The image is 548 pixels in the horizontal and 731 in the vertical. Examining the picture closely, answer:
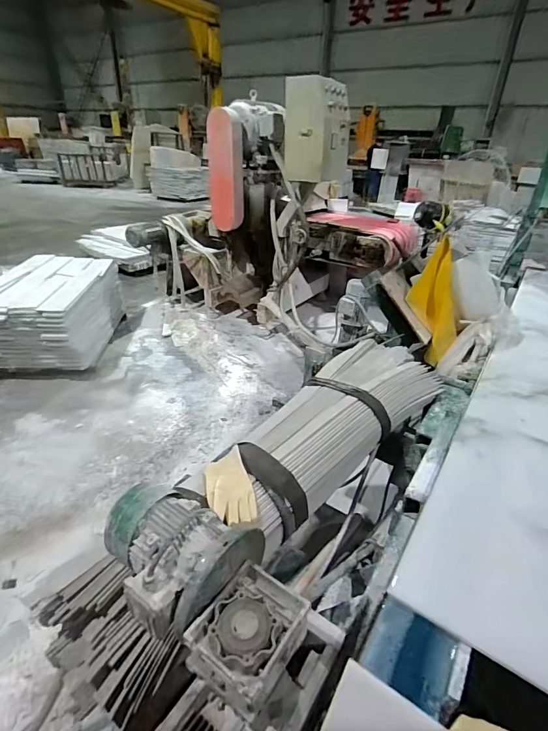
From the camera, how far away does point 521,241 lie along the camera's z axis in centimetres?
216.2

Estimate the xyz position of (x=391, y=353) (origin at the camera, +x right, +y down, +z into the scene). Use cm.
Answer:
(39.5, -4.1, 130.6)

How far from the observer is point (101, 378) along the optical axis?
2.470m

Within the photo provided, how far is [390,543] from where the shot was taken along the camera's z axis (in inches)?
36.05

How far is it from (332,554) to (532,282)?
2.025m

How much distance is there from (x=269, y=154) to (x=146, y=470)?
2.148m

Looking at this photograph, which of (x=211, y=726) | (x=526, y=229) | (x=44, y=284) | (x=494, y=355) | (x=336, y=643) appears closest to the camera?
(x=211, y=726)

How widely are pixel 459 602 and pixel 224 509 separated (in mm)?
672

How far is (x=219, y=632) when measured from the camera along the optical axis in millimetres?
531

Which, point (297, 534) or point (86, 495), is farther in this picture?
point (86, 495)

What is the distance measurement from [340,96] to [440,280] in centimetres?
151.7

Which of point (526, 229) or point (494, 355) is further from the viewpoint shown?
point (526, 229)

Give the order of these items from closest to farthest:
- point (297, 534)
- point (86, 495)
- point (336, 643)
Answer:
point (336, 643), point (297, 534), point (86, 495)

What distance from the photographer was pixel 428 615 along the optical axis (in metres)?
1.062

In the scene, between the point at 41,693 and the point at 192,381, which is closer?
the point at 41,693

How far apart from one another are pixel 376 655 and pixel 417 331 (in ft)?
3.577

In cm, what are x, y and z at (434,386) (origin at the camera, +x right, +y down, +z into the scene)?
(52.5, 6.9, 126.4)

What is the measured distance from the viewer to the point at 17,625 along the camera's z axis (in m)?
1.247

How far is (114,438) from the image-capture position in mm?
2022

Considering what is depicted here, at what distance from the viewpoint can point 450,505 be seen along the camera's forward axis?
98.7 centimetres

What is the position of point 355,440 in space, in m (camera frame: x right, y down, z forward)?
(0.229, 0.211, 1.093)

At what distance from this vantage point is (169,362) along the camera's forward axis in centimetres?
267.5

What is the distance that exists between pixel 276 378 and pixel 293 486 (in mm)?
1587
